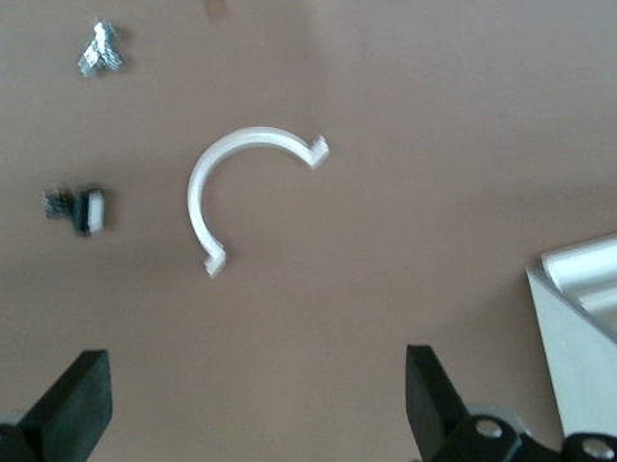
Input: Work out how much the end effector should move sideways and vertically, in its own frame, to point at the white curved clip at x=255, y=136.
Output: Left by 0.032 metres; up by 0.063 metres.
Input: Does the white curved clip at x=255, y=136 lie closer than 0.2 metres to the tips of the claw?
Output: No.
